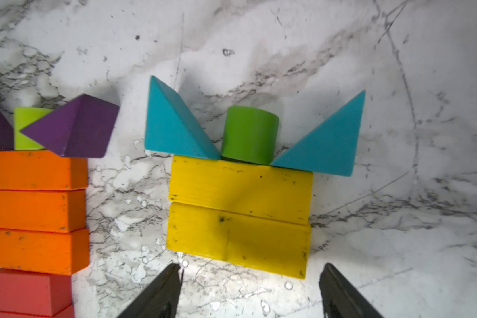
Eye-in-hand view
Where would you grab the green stub at 27,115, its left or right side, to pull it in toward the middle of the image?
Options: left | right
right
To slide the green stub at 27,115 until it touches the teal triangle at 324,152, which way, right or left, must the green stub at 27,115 be pushed as seen in the image?
Options: right | left
right
Which way, rightward or leftward in the camera's view, must the green cylinder at 251,125 be slid to knock into the teal triangle at 324,152?
Options: leftward | rightward
rightward
In a depth visualization where nearer surfaces are drawn brighter, which would appear darker, the green stub at 27,115 or the teal triangle at 324,152?
Options: the green stub | the teal triangle
the green stub
